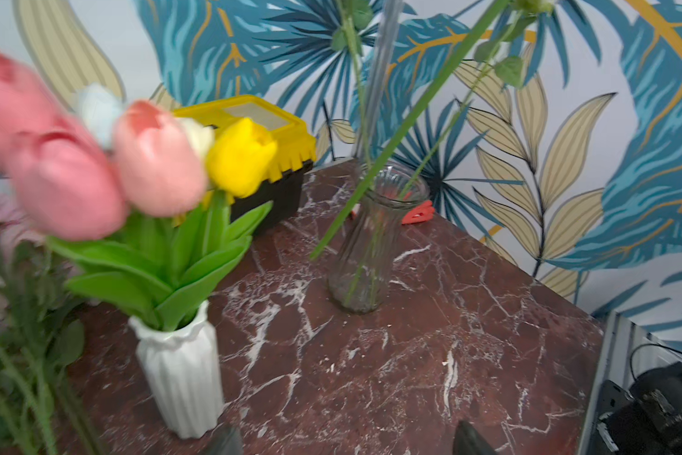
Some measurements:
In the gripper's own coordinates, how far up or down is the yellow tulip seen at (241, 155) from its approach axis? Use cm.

up by 5.8 centimeters

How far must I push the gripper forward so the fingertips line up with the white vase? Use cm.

around 12.7 centimeters

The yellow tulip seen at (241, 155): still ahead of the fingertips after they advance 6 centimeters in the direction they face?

yes

